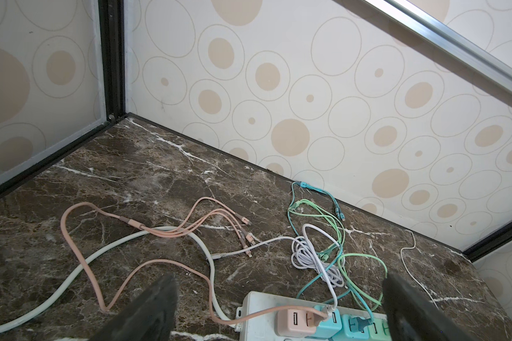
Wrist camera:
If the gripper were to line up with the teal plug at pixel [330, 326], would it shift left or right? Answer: right
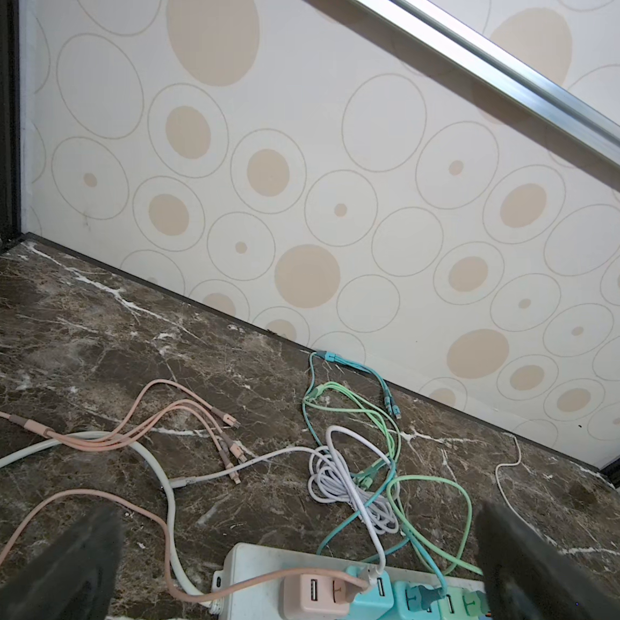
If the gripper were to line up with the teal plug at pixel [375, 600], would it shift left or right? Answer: right
